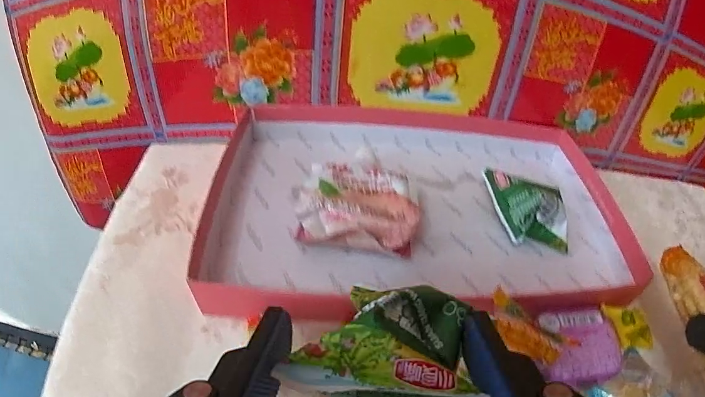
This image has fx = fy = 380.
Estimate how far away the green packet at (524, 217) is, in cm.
25.3
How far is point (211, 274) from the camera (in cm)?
20.0
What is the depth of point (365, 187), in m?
0.23
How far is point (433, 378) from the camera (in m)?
0.09
